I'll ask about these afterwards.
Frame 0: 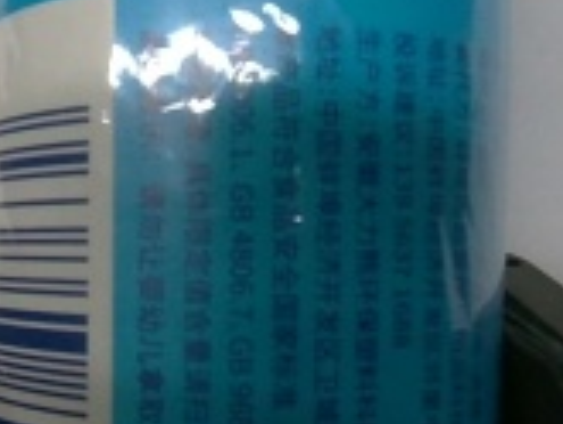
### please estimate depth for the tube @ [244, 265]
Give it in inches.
about 2.4 in

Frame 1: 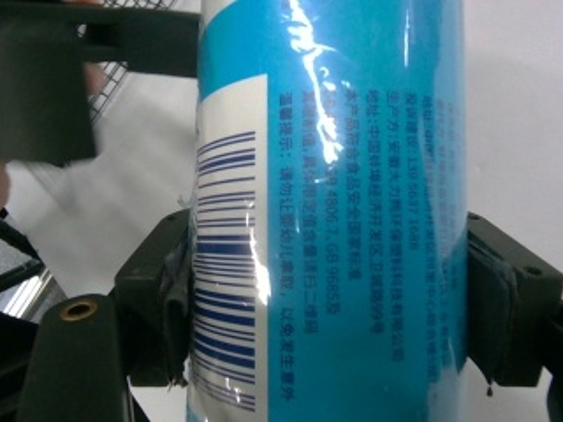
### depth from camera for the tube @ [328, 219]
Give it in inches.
about 2.4 in

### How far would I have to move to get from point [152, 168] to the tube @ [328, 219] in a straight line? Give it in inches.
about 8.2 in

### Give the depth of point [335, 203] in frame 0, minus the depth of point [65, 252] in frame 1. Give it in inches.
-7.9 in

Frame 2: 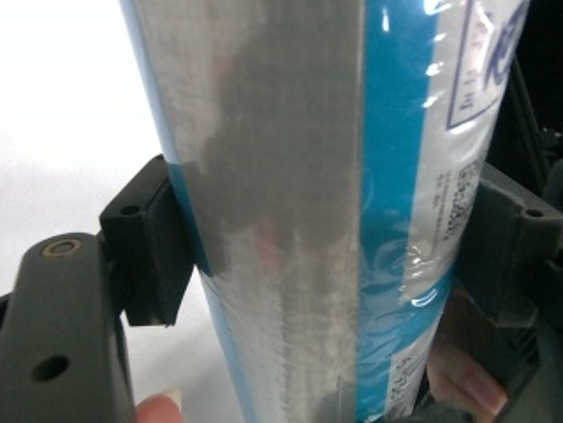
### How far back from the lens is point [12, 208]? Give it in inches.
about 6.5 in

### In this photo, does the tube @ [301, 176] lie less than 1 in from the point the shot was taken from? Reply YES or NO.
NO

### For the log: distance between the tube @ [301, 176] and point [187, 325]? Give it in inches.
about 7.6 in

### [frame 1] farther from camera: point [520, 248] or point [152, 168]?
point [152, 168]

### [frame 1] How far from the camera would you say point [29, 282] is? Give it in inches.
about 43.3 in

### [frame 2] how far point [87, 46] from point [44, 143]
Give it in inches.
about 3.0 in

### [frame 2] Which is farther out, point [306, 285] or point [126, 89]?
point [126, 89]

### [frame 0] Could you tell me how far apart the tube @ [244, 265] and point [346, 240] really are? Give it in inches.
about 0.3 in

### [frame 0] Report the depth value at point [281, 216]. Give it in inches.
about 2.4 in

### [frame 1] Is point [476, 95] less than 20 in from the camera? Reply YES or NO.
YES

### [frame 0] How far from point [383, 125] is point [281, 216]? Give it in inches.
about 0.5 in

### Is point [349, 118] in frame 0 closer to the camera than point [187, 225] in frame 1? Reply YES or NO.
YES

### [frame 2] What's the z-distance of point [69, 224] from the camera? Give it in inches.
about 7.2 in

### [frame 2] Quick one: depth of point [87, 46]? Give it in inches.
about 8.9 in

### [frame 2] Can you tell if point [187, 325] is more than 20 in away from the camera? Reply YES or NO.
NO

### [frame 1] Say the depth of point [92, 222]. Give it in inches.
about 10.2 in

